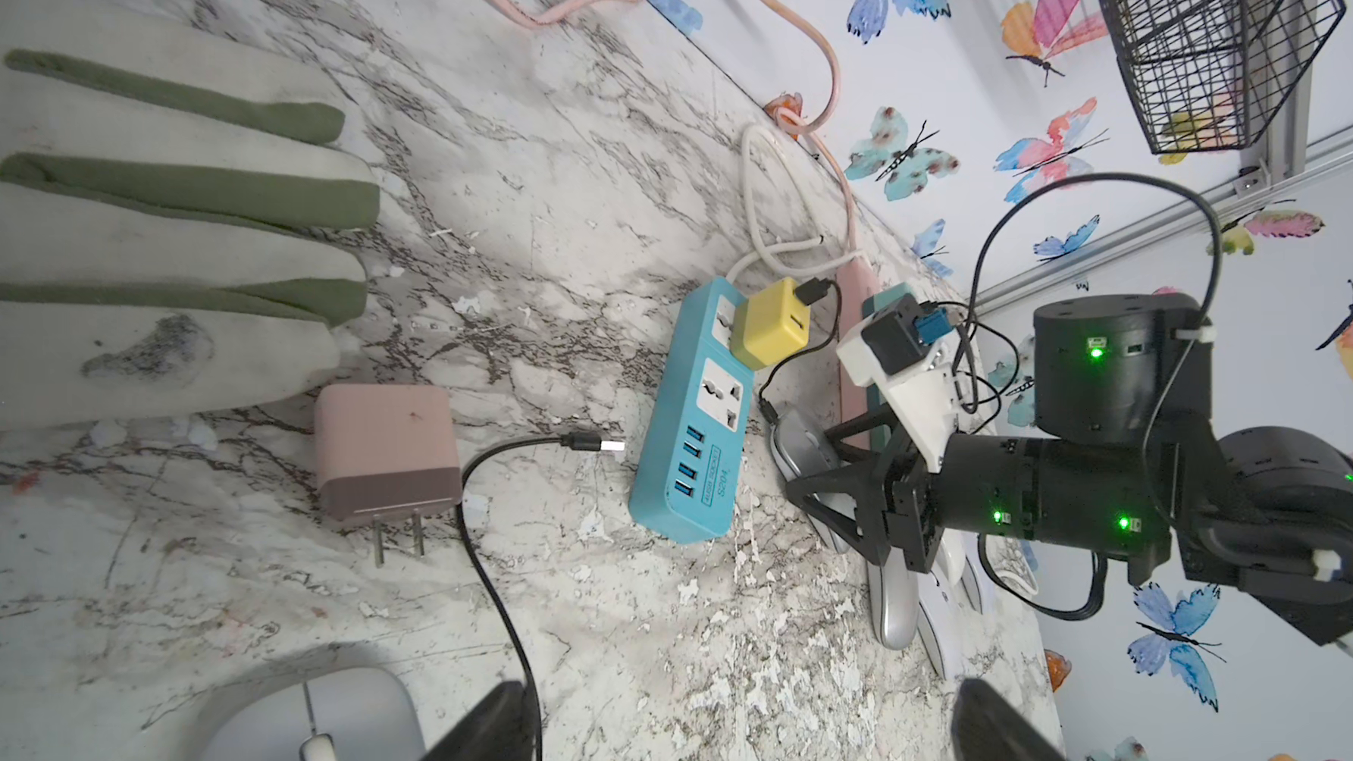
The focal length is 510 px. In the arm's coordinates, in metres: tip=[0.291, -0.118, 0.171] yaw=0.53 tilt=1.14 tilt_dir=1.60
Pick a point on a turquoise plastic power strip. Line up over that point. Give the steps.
Turquoise plastic power strip: at (693, 452)
Where the gripper would land: (435, 688)
Error right in the picture ≈ 0.097 m
Error up in the picture ≈ 0.109 m
Picture right, in the arm's axes = (cos(yaw), sin(yaw)) = (cos(0.53), sin(0.53)) = (0.863, 0.506)
Picture up, in the arm's axes = (-sin(yaw), cos(yaw)) = (-0.506, 0.863)
Move = error right · picture right + error up · picture up = 0.097 · (0.863, 0.506) + 0.109 · (-0.506, 0.863) = (0.029, 0.143) m
Target = tip + move = (0.291, -0.118) + (0.029, 0.143) = (0.320, 0.025) m
Length of the move = √(0.029² + 0.143²) = 0.146 m
Lined up before the move (within 0.02 m)? 0.146 ≥ 0.02, so no
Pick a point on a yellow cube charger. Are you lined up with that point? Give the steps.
Yellow cube charger: at (776, 320)
Where the gripper would land: (435, 688)
Error right in the picture ≈ 0.119 m
Error up in the picture ≈ 0.181 m
Picture right, in the arm's axes = (cos(yaw), sin(yaw)) = (cos(0.53), sin(0.53)) = (0.863, 0.506)
Picture up, in the arm's axes = (-sin(yaw), cos(yaw)) = (-0.506, 0.863)
Move = error right · picture right + error up · picture up = 0.119 · (0.863, 0.506) + 0.181 · (-0.506, 0.863) = (0.011, 0.216) m
Target = tip + move = (0.291, -0.118) + (0.011, 0.216) = (0.302, 0.098) m
Length of the move = √(0.011² + 0.216²) = 0.216 m
Lined up (within 0.02 m)? 0.216 ≥ 0.02, so no
